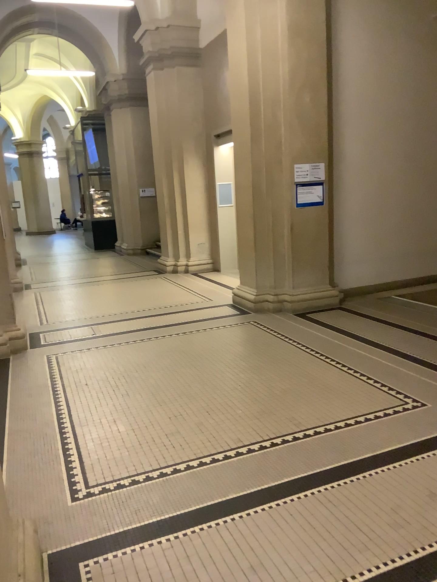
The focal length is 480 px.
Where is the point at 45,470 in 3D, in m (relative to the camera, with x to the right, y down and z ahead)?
(-0.97, 1.05, 2.72)

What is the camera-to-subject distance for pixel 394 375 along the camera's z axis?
3850 millimetres

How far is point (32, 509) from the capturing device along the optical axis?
2393 mm

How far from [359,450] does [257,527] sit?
888mm

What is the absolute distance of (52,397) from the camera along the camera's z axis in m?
3.76

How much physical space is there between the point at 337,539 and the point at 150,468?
1.09 metres

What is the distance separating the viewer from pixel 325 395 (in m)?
3.56

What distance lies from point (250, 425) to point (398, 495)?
1.06m

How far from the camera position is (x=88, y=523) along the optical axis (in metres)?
2.28

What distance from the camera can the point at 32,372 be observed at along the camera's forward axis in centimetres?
436

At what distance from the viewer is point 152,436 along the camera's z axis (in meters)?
3.08

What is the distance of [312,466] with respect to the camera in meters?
2.66

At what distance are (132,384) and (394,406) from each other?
2.02 m

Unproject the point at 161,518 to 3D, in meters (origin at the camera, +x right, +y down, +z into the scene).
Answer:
(-0.27, 1.11, 2.29)

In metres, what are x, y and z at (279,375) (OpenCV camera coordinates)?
(0.52, 0.75, 4.02)

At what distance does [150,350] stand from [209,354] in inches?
25.1

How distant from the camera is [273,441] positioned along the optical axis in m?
2.95
